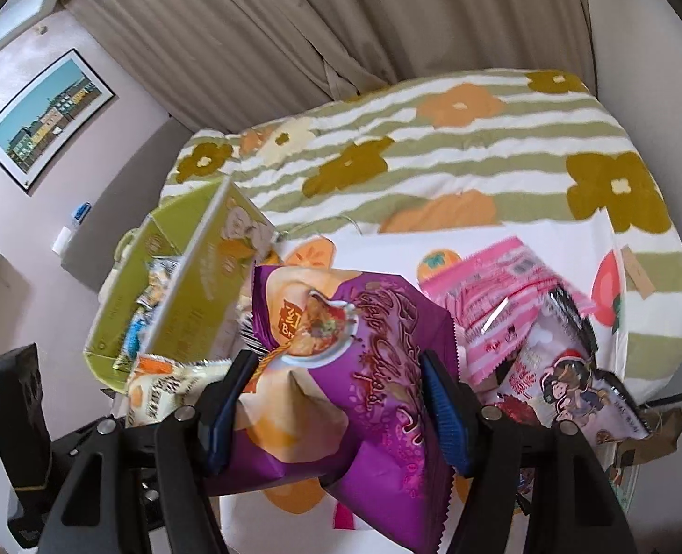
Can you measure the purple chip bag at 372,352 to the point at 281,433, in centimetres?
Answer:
3.7
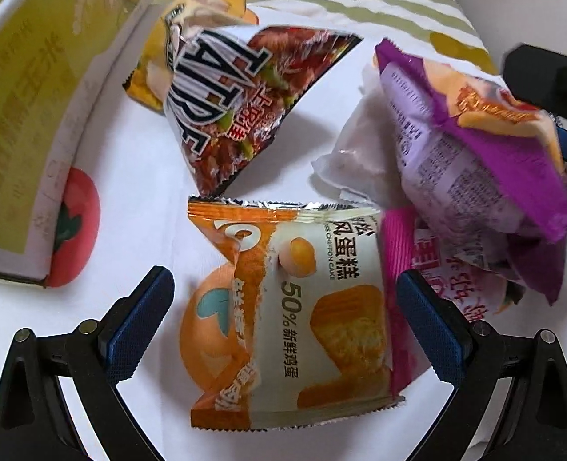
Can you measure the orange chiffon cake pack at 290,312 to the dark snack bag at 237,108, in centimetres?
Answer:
9.2
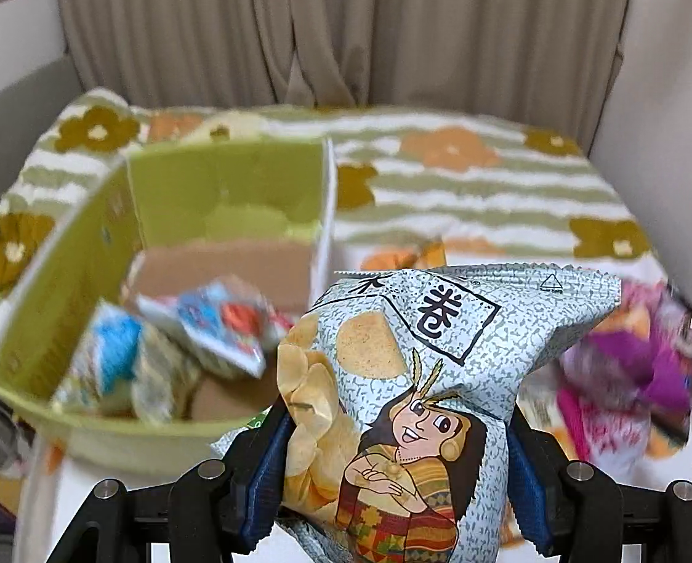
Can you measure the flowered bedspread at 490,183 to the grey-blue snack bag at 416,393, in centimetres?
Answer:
95.6
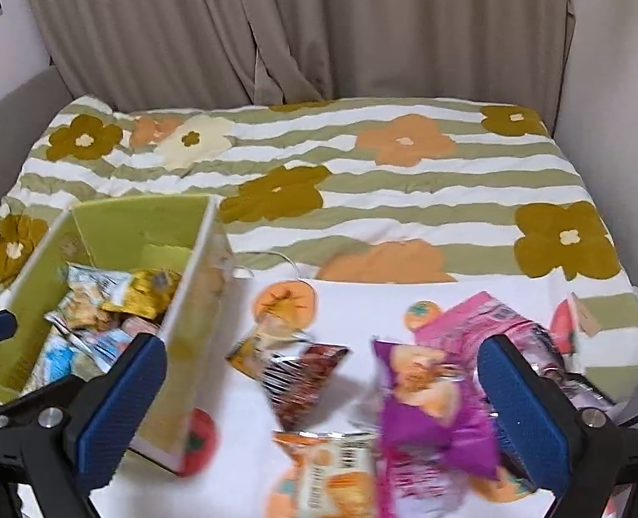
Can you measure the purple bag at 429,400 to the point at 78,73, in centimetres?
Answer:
181.6
